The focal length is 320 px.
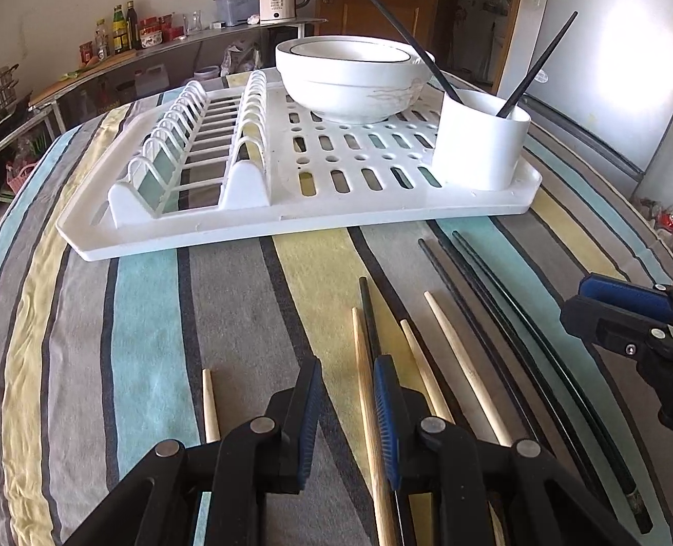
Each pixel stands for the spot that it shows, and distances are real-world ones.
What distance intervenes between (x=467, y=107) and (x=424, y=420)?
190mm

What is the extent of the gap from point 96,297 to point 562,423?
10.55 inches

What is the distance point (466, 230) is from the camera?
0.197 meters

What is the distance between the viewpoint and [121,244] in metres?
0.159

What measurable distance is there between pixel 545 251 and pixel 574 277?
0.029 m

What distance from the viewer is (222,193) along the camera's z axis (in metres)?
0.186

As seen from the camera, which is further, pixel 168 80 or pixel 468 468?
pixel 168 80

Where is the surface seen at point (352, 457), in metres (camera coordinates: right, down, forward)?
(0.006, 0.073, 0.110)

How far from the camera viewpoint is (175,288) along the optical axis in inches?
6.23

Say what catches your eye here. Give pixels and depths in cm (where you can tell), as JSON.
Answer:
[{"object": "silver fridge", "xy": [627, 53]}, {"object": "white drying rack", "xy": [277, 227], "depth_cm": 17.3}, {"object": "white cup", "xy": [480, 150], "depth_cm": 19.0}, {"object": "white bowl", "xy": [354, 79], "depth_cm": 21.7}]

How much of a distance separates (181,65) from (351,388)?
1636mm

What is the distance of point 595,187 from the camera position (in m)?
0.273

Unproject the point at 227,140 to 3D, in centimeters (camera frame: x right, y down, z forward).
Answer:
(-10.0, -12.1, 25.9)

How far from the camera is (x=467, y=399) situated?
4.94 inches

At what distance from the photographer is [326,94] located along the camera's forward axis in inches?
9.38

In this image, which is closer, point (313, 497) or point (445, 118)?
point (313, 497)

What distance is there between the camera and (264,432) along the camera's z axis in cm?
7.4
